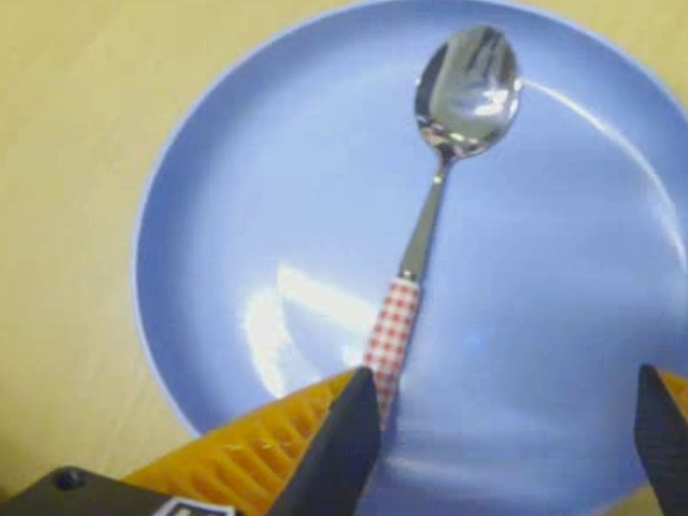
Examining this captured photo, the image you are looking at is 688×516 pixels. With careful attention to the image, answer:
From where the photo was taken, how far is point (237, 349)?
0.207m

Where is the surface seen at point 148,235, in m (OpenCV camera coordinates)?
(-0.071, -0.006, 0.202)

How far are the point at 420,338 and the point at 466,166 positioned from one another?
0.073 meters

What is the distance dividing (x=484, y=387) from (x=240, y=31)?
19.6 centimetres

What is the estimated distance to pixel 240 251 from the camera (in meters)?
0.214

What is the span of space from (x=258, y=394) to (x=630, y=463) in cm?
12.8

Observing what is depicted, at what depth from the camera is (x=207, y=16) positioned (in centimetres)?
24.7

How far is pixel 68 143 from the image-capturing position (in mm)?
248

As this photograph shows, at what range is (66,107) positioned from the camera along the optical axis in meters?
0.251

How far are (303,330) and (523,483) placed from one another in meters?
0.096

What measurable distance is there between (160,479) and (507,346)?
13.1 cm

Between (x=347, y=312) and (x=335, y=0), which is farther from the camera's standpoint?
(x=335, y=0)

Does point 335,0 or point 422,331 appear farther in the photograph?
point 335,0

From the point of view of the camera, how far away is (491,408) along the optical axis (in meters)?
0.192

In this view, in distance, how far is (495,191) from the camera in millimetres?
204

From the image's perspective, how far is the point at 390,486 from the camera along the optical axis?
187 millimetres

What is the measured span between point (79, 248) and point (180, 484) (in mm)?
164

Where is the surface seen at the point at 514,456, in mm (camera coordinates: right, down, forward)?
(52, 80, 184)

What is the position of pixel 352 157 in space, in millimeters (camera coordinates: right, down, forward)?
(3, -42, 214)

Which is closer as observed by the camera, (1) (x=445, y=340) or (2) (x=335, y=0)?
(1) (x=445, y=340)

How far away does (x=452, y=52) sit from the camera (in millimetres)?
203
